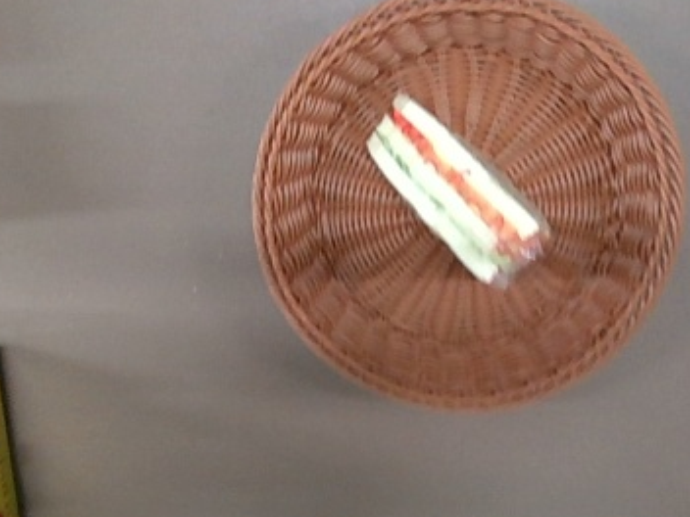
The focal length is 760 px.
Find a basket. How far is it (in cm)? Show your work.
Pixel: (524, 75)
Endpoints: (253, 196), (681, 196)
Size in the image = 681 − 253 = 428 px
True size ≈ 28.9 cm
Depth = focal length × true size ÷ size in the image = 760 × 28.9 ÷ 428 = 51.3 cm
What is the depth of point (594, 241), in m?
0.561
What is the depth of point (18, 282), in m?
0.617
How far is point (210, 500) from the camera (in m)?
0.660
